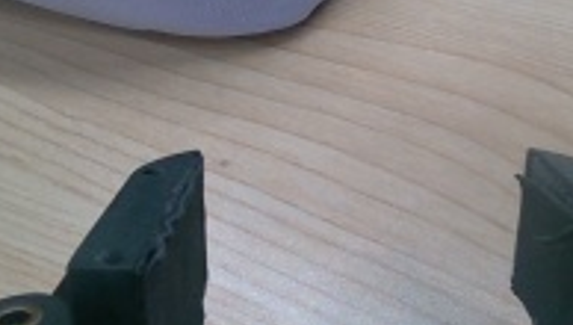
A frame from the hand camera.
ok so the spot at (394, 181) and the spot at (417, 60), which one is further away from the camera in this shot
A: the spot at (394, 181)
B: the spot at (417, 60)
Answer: B
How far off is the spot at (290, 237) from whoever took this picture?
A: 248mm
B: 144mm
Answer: B
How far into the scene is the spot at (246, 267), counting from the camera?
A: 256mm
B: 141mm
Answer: B
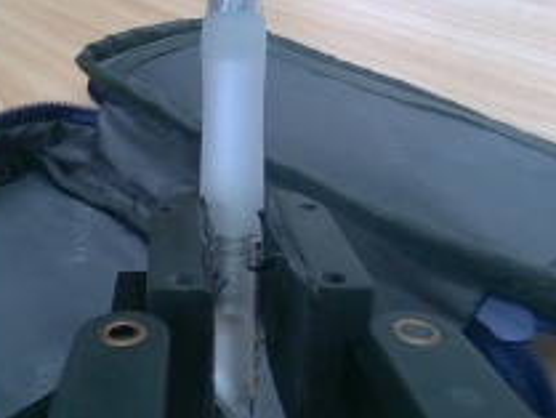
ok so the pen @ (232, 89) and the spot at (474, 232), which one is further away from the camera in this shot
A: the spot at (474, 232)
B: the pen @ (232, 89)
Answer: A
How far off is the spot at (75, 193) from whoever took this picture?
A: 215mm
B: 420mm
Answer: A
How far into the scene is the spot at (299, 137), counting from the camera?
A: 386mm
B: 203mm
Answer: B
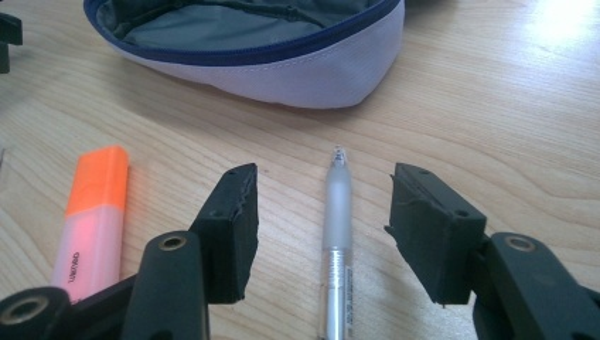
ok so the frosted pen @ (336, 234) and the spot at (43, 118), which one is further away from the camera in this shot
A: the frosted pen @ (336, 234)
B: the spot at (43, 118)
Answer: B
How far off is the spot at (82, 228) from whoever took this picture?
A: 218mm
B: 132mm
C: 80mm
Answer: B
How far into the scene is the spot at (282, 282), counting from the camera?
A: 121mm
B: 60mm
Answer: A
